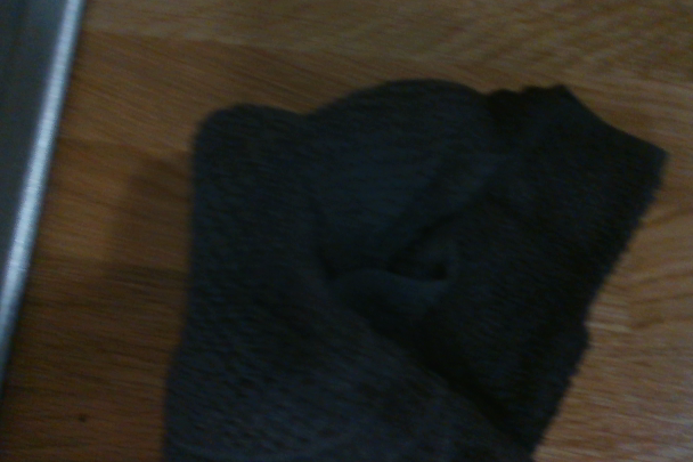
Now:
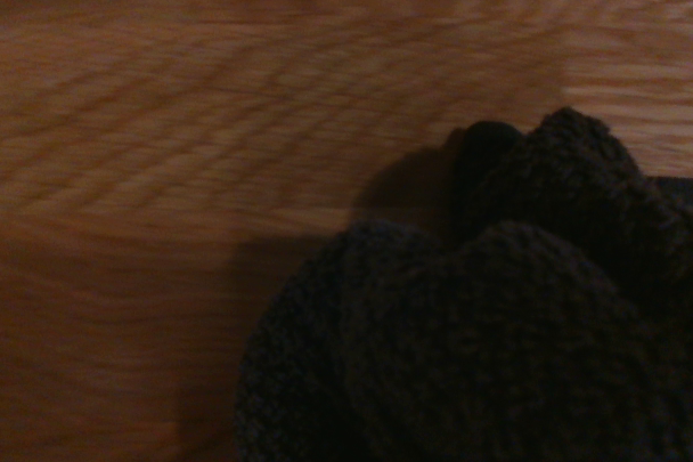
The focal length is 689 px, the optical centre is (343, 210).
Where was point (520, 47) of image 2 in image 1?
out of view
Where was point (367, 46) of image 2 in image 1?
out of view
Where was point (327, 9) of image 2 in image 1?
out of view
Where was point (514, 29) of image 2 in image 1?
out of view
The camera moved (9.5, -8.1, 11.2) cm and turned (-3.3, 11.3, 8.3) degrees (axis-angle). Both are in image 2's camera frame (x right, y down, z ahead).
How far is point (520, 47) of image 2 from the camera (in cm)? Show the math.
Match in image 1: out of view, so can't triangulate
Depth ≈ 19.6 cm
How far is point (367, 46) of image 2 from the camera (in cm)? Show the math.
Match in image 1: out of view, so can't triangulate
Depth ≈ 19.5 cm
